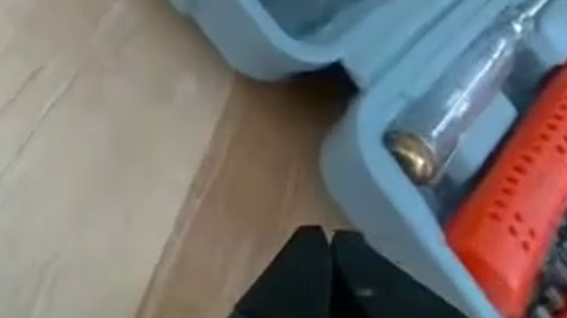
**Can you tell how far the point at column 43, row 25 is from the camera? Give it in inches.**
5 inches

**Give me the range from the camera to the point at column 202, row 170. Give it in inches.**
6 inches

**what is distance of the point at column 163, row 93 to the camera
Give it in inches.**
6 inches

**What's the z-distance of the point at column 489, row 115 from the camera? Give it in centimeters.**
17 centimeters

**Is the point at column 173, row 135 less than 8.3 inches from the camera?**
yes

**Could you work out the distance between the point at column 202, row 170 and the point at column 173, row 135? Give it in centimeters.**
1 centimeter

